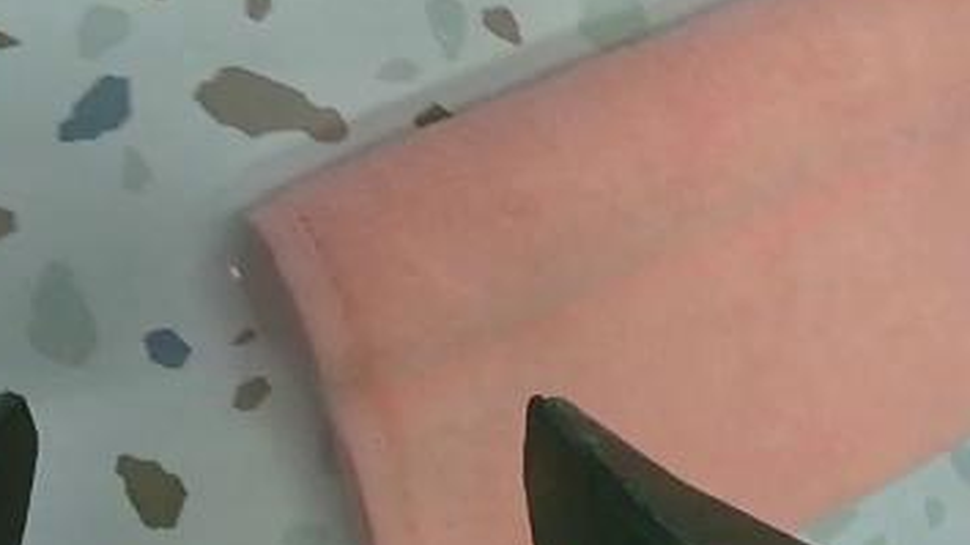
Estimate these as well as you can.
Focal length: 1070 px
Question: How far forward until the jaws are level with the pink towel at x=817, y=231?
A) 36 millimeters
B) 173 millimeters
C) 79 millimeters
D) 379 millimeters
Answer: C)

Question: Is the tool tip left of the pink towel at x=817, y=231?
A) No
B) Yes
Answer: B)

